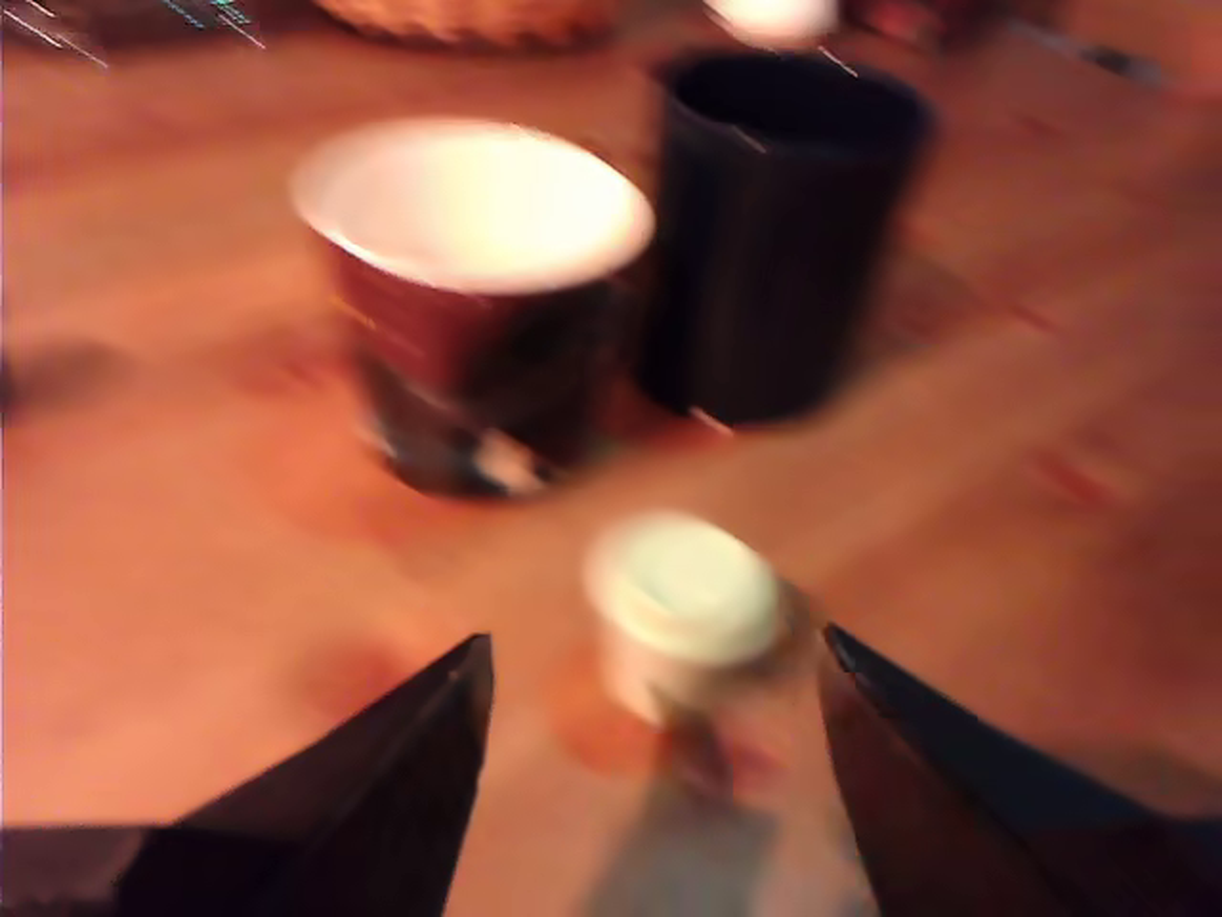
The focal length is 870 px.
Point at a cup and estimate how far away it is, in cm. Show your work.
Location: (482, 239)
Edges: (441, 120), (567, 466)
Apparent span = √((567 - 441)² + (466 - 120)²) = 368 px
Real span ≈ 10.5 cm
Depth = focal length × real span / apparent span = 870 × 10.5 / 368 = 24.8 cm
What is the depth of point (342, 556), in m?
0.231
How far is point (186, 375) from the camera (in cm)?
28.1
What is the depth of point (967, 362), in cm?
32.7
